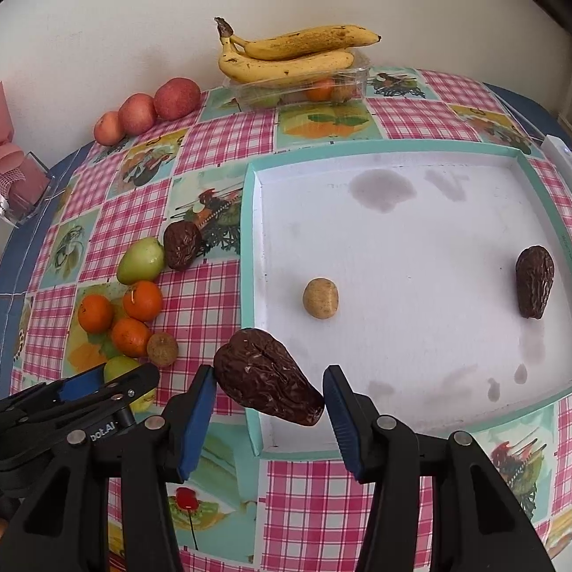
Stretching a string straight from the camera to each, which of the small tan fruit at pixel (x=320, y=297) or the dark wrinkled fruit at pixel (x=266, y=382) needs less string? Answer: The dark wrinkled fruit.
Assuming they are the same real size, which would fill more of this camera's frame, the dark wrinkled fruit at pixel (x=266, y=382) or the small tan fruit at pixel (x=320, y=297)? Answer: The dark wrinkled fruit.
